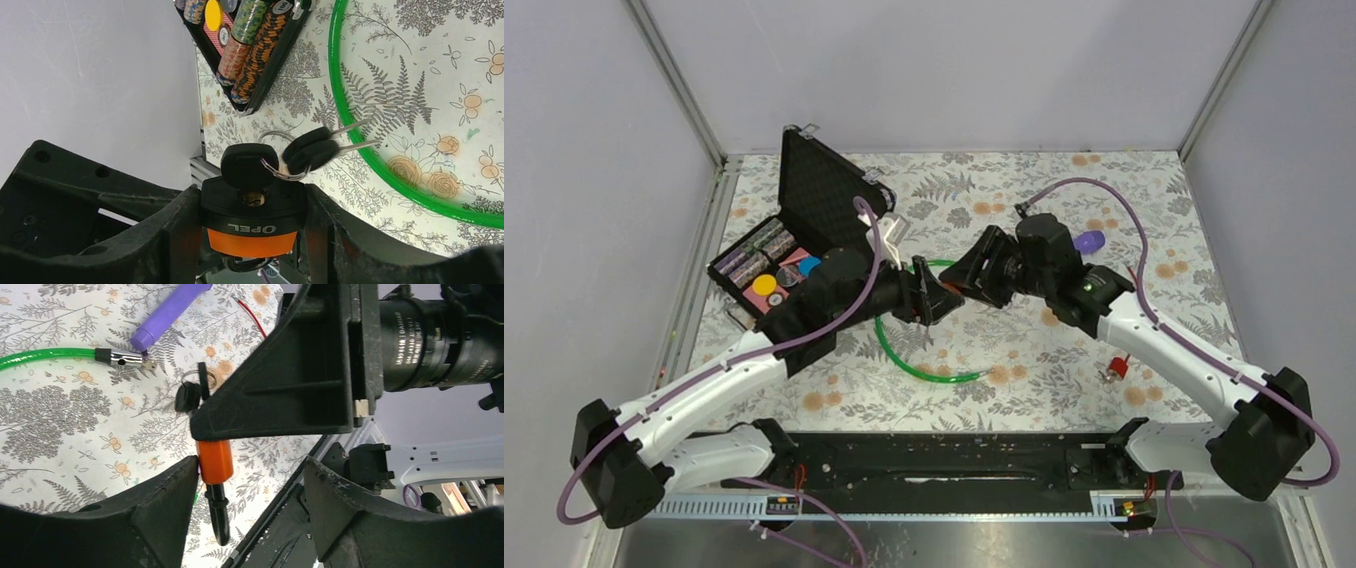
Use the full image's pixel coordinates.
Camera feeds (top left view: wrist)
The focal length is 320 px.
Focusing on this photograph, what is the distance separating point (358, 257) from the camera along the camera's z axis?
0.067 m

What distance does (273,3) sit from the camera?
395 millimetres

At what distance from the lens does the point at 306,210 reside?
0.426ft

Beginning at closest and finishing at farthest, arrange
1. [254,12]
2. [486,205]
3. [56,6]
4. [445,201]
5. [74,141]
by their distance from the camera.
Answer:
[486,205], [445,201], [254,12], [56,6], [74,141]

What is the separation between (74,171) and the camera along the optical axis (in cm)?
17.7

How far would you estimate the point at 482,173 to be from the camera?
0.265 m

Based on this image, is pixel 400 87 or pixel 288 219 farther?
pixel 400 87

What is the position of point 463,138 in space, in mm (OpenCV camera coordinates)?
(184, -3, 273)

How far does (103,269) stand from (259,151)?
0.081 meters

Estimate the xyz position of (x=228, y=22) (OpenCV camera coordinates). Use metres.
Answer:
(-0.036, -0.187, 0.499)

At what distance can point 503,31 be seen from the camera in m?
0.236

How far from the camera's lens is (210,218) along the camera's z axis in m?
0.129

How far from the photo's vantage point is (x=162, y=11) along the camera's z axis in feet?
2.281

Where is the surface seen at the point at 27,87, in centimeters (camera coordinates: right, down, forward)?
(-41.4, -10.0, 58.5)

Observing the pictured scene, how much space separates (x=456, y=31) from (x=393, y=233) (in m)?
0.216

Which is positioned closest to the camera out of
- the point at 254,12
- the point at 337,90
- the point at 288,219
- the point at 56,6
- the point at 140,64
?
the point at 288,219

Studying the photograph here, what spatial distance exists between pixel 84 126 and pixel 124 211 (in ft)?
1.830

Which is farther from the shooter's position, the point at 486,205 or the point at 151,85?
the point at 151,85

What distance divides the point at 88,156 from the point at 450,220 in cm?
65.6

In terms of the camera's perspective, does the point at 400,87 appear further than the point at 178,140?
No

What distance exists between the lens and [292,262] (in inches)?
20.37

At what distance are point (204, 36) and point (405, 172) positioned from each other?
0.405 metres

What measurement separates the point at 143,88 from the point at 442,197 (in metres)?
0.612
